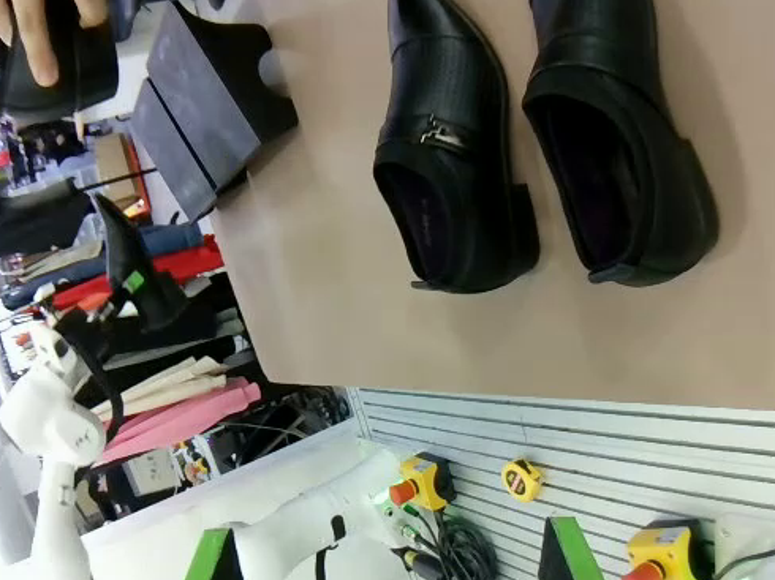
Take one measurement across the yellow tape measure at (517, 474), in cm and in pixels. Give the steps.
Physical span ≈ 5.9 cm
Endpoints: (507, 464), (536, 493)
Span in pixels = √((536 − 507)² + (493 − 464)²) = 41 px
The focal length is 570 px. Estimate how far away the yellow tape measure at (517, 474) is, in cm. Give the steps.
Distance from the camera = focal length × physical span ÷ span in pixels = 570 × 5.9 ÷ 41 = 82.0 cm
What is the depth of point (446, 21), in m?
0.391
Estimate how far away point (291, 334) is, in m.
0.970
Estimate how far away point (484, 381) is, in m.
0.577
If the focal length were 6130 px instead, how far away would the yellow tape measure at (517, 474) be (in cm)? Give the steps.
Distance from the camera = focal length × physical span ÷ span in pixels = 6130 × 5.9 ÷ 41 = 882.1 cm
